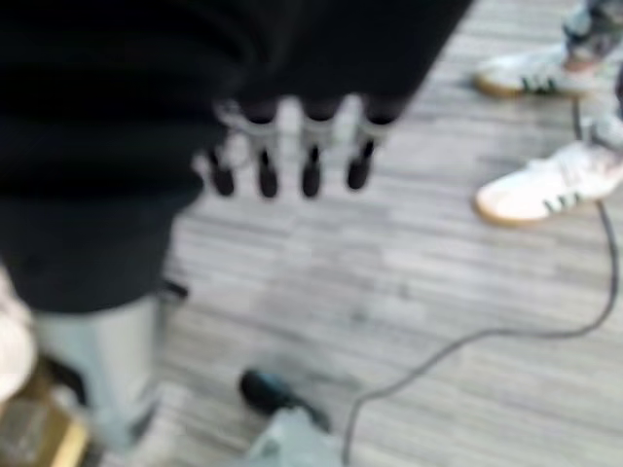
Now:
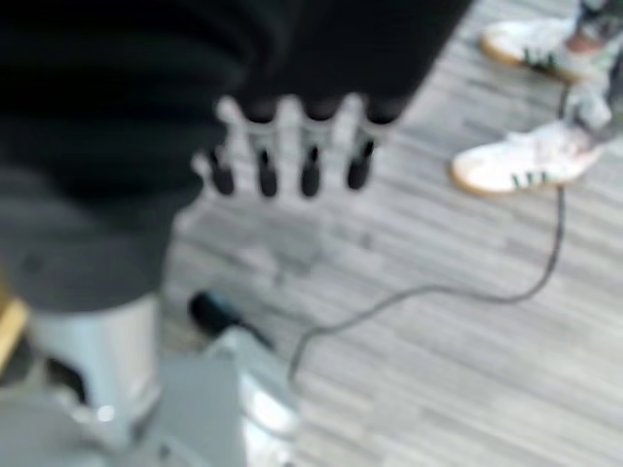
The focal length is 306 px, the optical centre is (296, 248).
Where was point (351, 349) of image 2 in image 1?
[412, 413]
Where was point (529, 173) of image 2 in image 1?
[560, 197]
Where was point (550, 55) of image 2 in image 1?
[549, 79]
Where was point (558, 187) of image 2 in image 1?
[596, 203]
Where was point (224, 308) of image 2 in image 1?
[273, 386]
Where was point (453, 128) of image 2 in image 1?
[468, 166]
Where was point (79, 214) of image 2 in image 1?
on the gripper
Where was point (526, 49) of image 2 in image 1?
[523, 78]
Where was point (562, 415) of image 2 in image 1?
out of view
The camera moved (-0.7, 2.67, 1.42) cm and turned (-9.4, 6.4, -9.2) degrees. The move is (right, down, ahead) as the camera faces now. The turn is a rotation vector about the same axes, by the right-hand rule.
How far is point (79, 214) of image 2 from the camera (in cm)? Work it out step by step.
Match in image 1: it moves with the camera, so can't triangulate
Depth by eye ≈ 7.2 cm
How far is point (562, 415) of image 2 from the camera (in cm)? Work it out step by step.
Match in image 1: out of view, so can't triangulate
Depth by eye ≈ 56.8 cm
